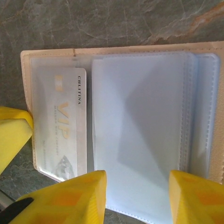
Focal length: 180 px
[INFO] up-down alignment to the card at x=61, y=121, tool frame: 0.9 centimeters up
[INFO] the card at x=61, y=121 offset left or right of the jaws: 5.5 centimeters to the left
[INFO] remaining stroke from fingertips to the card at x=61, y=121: 4.4 centimeters
